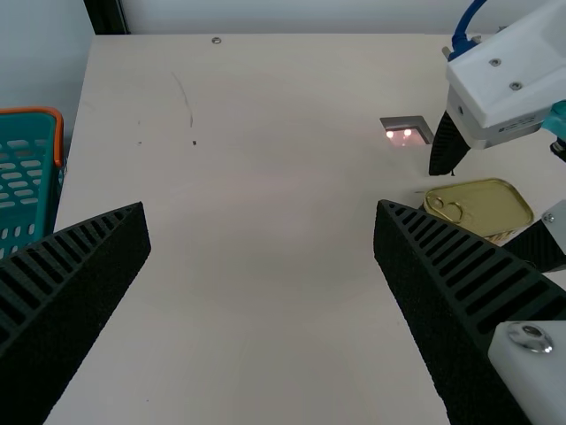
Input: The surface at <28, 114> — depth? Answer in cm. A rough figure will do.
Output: Maybe 44 cm.
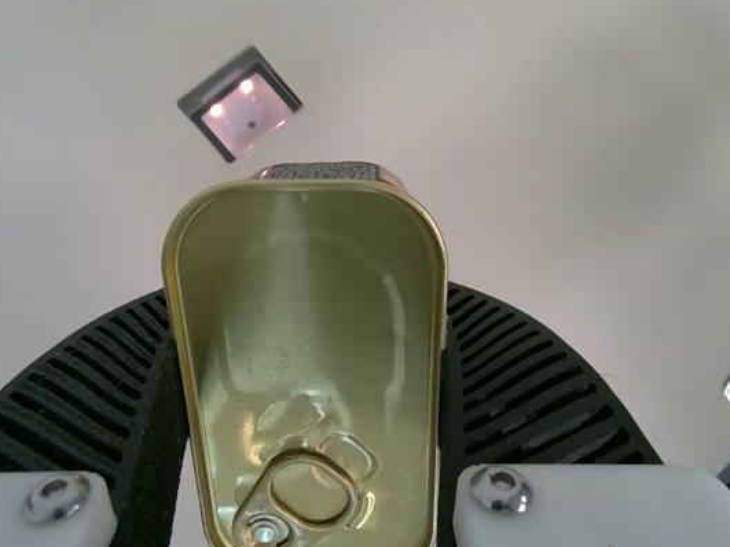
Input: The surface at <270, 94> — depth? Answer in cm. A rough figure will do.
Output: Maybe 34 cm.
